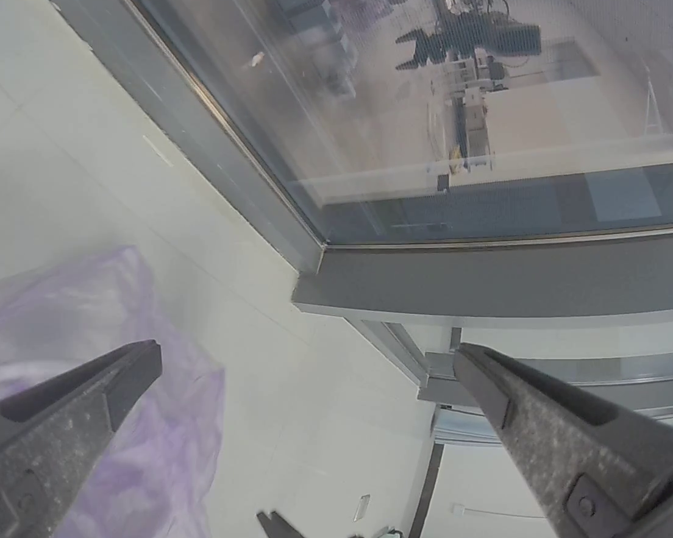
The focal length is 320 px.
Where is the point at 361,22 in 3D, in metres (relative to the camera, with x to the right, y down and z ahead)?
(0.038, -0.286, 0.303)

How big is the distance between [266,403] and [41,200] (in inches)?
23.88

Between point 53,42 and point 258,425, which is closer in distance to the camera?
point 53,42

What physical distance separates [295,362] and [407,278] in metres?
0.359

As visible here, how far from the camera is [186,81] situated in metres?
0.410

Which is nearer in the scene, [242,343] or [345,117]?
[345,117]

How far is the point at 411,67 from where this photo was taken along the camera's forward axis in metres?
0.344

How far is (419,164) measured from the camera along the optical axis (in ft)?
1.616

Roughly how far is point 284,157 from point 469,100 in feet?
1.123

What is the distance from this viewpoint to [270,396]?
726 mm

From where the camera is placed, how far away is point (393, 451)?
160.4 cm

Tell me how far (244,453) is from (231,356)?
9.17 inches

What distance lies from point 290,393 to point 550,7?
87.4 centimetres

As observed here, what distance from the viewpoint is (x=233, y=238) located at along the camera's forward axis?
60.2cm

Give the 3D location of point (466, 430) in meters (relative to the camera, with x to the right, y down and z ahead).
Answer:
(0.972, 1.232, 2.279)

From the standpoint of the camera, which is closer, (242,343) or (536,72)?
(536,72)

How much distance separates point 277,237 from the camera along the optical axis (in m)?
0.672

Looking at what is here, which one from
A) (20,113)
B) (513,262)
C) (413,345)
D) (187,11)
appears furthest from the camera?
(413,345)

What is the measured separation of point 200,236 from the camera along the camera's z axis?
1.741 feet

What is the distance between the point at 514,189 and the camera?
481 millimetres

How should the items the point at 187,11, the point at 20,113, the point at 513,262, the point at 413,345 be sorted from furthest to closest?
the point at 413,345 > the point at 513,262 > the point at 187,11 > the point at 20,113

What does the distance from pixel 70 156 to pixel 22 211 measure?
9.8 centimetres

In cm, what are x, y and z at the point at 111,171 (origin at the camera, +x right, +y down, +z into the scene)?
(-32.3, -12.8, 37.1)
